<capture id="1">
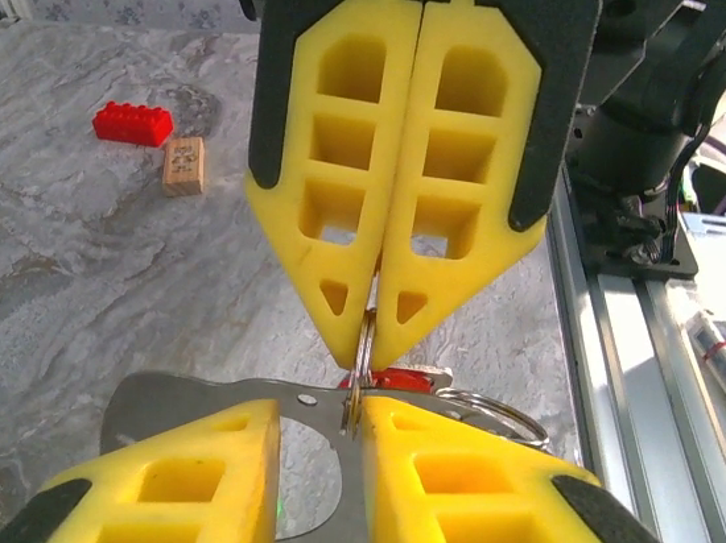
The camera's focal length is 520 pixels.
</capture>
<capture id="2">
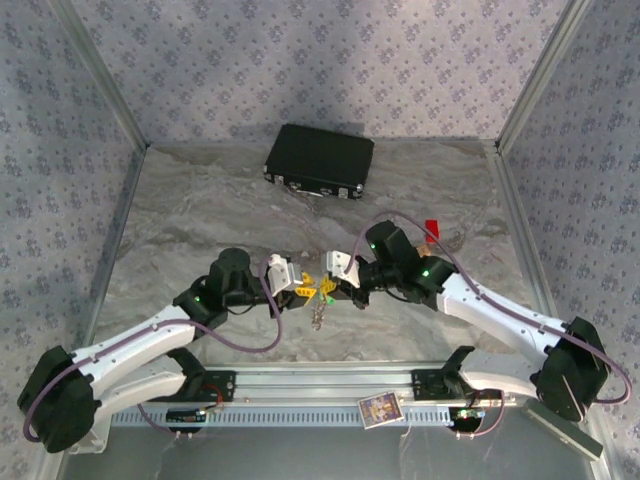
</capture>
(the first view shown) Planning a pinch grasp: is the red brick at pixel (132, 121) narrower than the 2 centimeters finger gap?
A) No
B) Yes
A
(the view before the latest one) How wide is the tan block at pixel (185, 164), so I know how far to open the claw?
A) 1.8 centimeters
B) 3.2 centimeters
B
